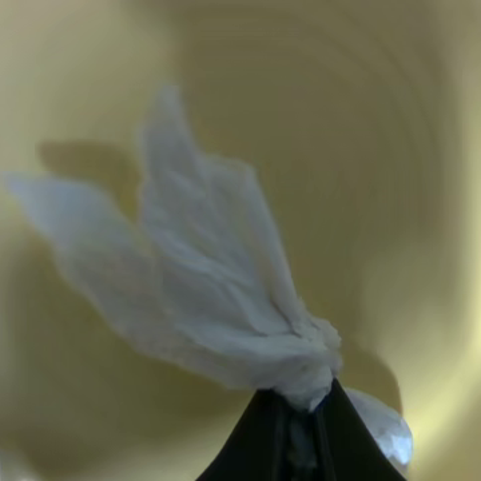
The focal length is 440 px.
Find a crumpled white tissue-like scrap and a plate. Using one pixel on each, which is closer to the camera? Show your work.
Crumpled white tissue-like scrap: at (199, 286), depth ≈ 9.2 cm
Plate: at (465, 161), depth ≈ 11.5 cm
Compare the depths: 9.2 < 11.5
Closer to the camera: crumpled white tissue-like scrap
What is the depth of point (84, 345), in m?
0.089
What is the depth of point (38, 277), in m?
0.083
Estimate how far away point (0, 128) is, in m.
0.077
